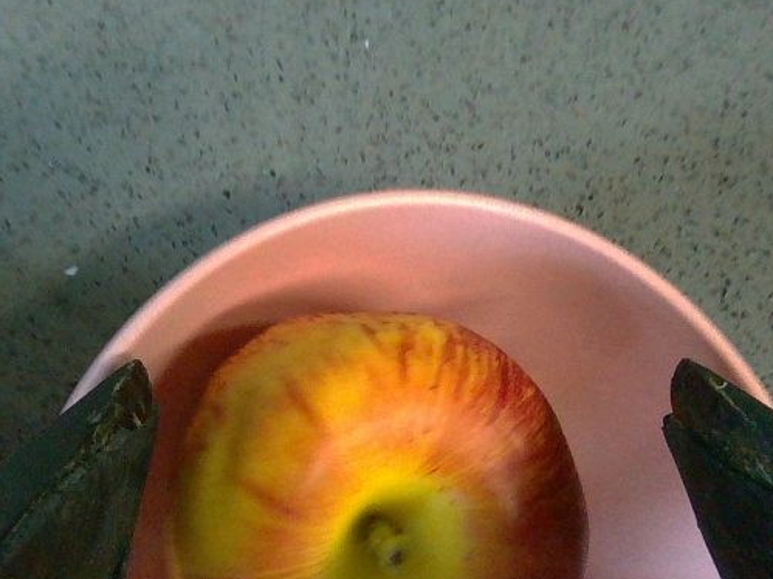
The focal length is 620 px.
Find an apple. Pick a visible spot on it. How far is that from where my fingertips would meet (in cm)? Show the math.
Where the fingertips would meet: pixel (399, 369), depth ~ 10.2 cm
Apple: pixel (374, 459), depth ~ 9.0 cm
Forward = object depth - fingertip depth = 9.0 - 10.2 = -1.2 cm
Right of the fingertips ~ -0.5 cm
Down from the fingertips ~ 1.1 cm
Total distance = sqrt(forward**2 + right**2 + down**2) = sqrt((-1.2)**2 + (-0.5)**2 + 1.1**2) = 1.7 cm
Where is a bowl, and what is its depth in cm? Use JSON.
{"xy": [587, 319], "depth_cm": 12.2}
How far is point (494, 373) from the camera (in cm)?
9.8
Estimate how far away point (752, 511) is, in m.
0.079
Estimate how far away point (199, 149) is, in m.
0.180
